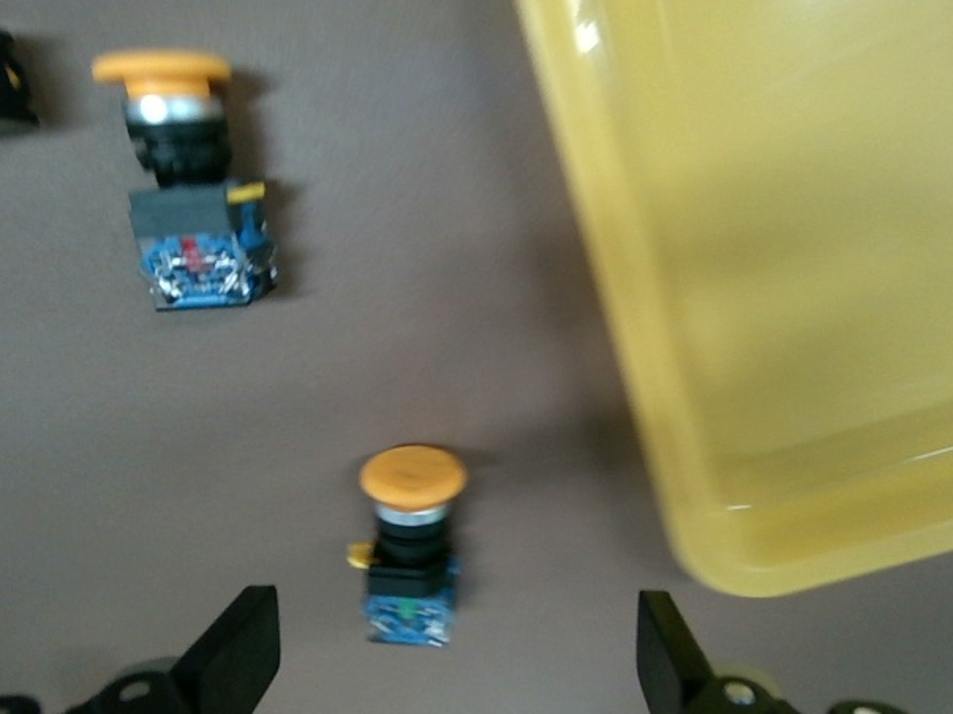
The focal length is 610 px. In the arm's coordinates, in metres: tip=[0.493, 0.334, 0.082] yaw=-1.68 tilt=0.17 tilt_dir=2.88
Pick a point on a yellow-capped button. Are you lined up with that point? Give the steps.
Yellow-capped button: at (413, 544)
Where the gripper would land: (481, 467)
Error right in the picture ≈ -0.024 m
Error up in the picture ≈ -0.019 m
Picture right, in the arm's axes = (cos(yaw), sin(yaw)) = (cos(-1.68), sin(-1.68)) = (-0.109, -0.994)
Picture up, in the arm's axes = (-sin(yaw), cos(yaw)) = (0.994, -0.109)
Move = error right · picture right + error up · picture up = -0.024 · (-0.109, -0.994) + (-0.019) · (0.994, -0.109) = (-0.016, 0.026) m
Target = tip + move = (0.493, 0.334) + (-0.016, 0.026) = (0.477, 0.360) m
Distance to move = √((-0.016)² + 0.026²) = 0.031 m
Lined up (within 0.02 m)? 0.031 ≥ 0.02, so no
